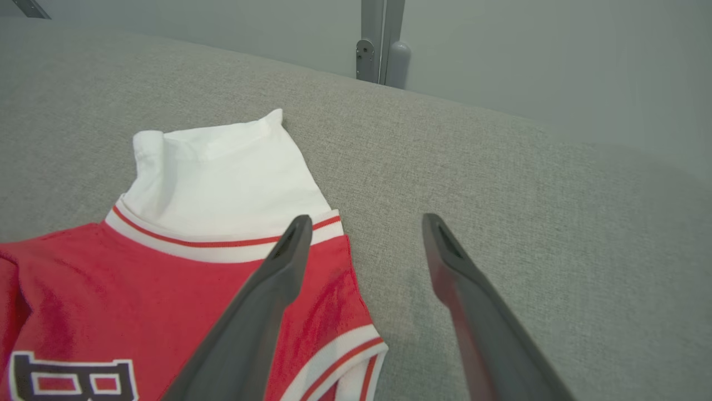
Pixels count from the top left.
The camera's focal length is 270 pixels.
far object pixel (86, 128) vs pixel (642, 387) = pixel (86, 128)
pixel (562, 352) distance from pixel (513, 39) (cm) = 46.1
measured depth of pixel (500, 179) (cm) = 22.4
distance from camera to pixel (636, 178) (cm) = 24.0
